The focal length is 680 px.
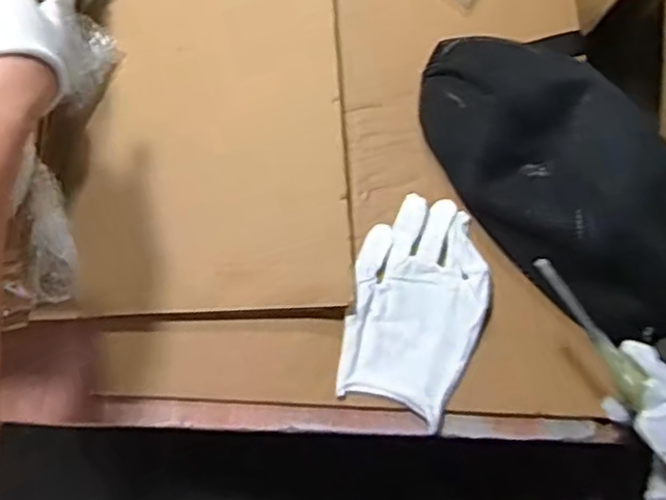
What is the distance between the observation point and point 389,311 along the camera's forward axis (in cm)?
54.3

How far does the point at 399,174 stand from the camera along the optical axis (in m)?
0.578

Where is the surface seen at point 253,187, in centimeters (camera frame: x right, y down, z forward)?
(-6.7, -5.4, 55.5)

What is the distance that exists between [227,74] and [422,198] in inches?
7.84

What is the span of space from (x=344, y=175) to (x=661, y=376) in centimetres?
25.1

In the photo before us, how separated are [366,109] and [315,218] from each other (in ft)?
0.368

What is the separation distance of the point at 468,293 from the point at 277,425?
173mm

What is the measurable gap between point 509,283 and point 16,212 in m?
0.367

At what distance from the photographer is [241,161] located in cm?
55.9

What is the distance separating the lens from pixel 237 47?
58.7 centimetres

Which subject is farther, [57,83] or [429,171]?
[429,171]

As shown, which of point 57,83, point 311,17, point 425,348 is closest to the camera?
point 57,83

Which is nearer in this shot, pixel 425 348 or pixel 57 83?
pixel 57 83

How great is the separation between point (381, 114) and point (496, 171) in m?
0.116

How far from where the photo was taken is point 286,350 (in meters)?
0.537

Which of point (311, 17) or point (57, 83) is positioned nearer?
point (57, 83)

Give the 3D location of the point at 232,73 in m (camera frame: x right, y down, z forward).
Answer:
(-0.089, -0.158, 0.577)

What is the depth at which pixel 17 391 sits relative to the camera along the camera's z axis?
0.507 metres

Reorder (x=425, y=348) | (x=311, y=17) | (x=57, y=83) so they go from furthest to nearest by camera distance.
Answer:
(x=311, y=17), (x=425, y=348), (x=57, y=83)

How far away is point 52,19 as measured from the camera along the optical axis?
385 millimetres

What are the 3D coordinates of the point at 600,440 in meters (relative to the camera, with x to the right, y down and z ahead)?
(0.182, 0.126, 0.522)

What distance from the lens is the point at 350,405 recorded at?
1.713 feet

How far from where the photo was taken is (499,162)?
1.720ft
